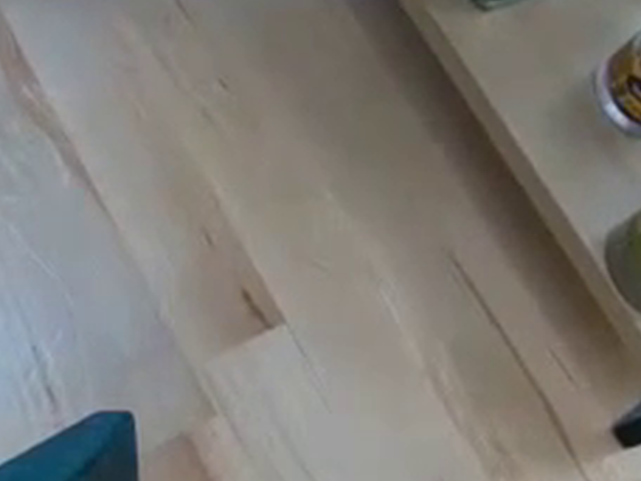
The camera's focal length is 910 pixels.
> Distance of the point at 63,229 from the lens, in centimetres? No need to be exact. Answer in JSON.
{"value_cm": 34}
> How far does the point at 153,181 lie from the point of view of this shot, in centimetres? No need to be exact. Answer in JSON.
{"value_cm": 36}
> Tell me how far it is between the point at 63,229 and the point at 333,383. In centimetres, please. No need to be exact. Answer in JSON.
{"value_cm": 12}
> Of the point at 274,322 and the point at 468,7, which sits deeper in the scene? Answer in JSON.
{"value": "point at 468,7"}
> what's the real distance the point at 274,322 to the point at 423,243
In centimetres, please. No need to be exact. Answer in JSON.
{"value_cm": 8}
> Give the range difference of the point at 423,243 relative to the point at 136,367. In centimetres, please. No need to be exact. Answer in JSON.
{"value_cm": 7}
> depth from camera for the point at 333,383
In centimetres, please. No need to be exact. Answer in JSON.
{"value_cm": 35}
